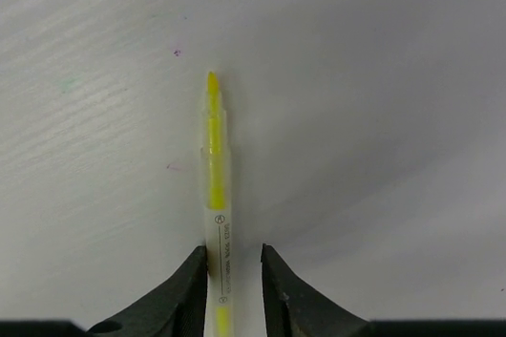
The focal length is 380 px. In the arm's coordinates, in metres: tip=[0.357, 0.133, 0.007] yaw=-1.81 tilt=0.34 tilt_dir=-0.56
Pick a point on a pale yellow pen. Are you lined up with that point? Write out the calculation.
Pale yellow pen: pixel (217, 175)
Going straight down, the gripper lands at: (231, 252)
Error right in the image ≈ -0.005 m
Error up in the image ≈ 0.036 m
Image right, in the arm's axes = (cos(yaw), sin(yaw)) = (cos(-1.81), sin(-1.81)) = (-0.237, -0.972)
Image up, in the arm's axes = (-sin(yaw), cos(yaw)) = (0.972, -0.237)
Move = error right × image right + error up × image up = -0.005 × (-0.237, -0.972) + 0.036 × (0.972, -0.237) = (0.036, -0.004) m
New position = tip + move = (0.357, 0.133) + (0.036, -0.004) = (0.393, 0.129) m
Length of the move = √(0.036² + (-0.004)²) = 0.036 m
Lined up (within 0.02 m)? 0.036 ≥ 0.02, so no
